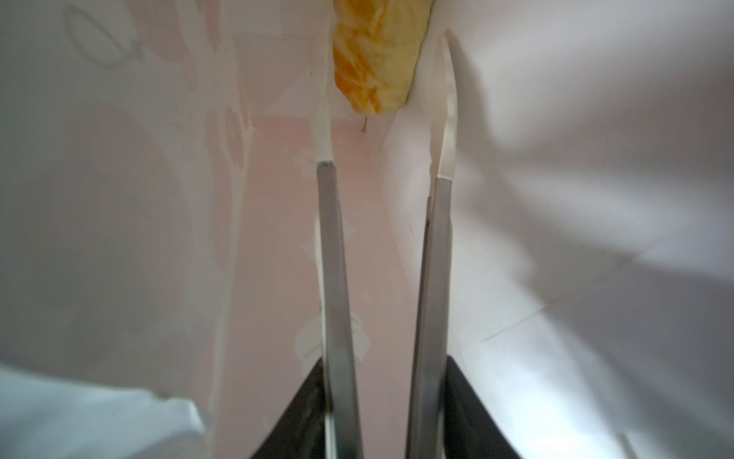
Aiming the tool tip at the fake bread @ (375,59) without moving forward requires 0.1 inches left and 4.0 inches up.
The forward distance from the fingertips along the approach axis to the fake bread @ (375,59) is 5.3 inches.
